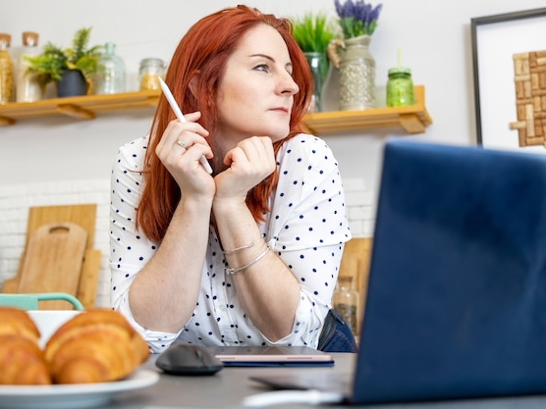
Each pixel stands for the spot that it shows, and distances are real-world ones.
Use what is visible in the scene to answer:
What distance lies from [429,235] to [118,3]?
10.5ft

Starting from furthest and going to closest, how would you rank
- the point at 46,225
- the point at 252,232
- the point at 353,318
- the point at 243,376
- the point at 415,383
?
the point at 46,225 → the point at 353,318 → the point at 252,232 → the point at 243,376 → the point at 415,383

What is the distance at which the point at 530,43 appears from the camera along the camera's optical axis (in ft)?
9.27

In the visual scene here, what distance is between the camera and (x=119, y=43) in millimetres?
3390

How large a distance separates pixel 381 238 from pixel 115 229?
1111 mm

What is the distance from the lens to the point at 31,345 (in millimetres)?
523

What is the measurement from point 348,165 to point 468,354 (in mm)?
2532

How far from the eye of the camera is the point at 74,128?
136 inches

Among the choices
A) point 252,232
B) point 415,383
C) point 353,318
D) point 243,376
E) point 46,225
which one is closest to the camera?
point 415,383

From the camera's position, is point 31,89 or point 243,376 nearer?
point 243,376

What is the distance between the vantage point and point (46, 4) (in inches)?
140

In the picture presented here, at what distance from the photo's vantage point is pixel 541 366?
1.84ft

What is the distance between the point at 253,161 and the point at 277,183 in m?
0.20

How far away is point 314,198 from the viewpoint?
1467 mm

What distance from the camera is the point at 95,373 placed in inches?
20.3

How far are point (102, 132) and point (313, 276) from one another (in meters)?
2.23

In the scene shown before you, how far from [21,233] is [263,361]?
284 centimetres

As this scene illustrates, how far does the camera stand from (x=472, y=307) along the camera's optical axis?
515 mm

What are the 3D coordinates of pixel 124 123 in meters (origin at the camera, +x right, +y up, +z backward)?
(-0.66, 0.36, -3.36)

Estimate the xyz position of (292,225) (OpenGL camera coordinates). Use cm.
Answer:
(4, -4, -143)

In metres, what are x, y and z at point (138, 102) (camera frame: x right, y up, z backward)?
(-0.57, 0.44, -3.21)

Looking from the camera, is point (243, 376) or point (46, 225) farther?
point (46, 225)

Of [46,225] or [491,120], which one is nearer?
[491,120]
